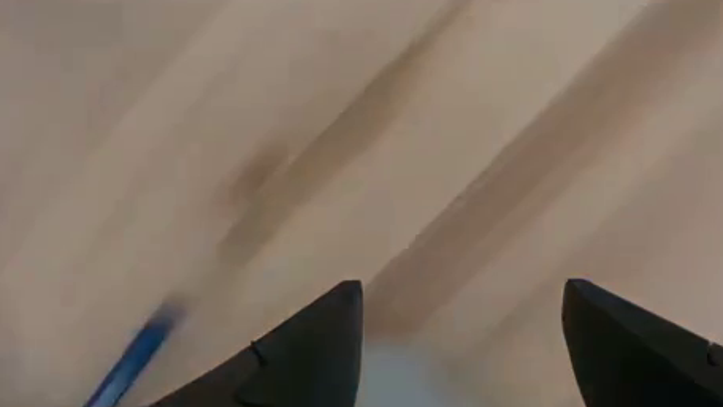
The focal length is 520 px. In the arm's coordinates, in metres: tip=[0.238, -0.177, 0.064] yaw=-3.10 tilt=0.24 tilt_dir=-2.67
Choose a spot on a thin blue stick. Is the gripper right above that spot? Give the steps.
Thin blue stick: pixel (130, 363)
Going straight down, the gripper lands at: (404, 222)
Error right in the image ≈ -0.094 m
Error up in the image ≈ -0.043 m
Image right, in the arm's axes = (cos(yaw), sin(yaw)) = (cos(-3.10), sin(-3.10)) = (-0.999, -0.042)
Image up, in the arm's axes = (-sin(yaw), cos(yaw)) = (0.042, -0.999)
Move = error right × image right + error up × image up = -0.094 × (-0.999, -0.042) + (-0.043) × (0.042, -0.999) = (0.092, 0.047) m
New position = tip + move = (0.238, -0.177) + (0.092, 0.047) = (0.330, -0.130) m
Length of the move = √(0.092² + 0.047²) = 0.103 m
Lined up (within 0.02 m)? 0.103 ≥ 0.02, so no
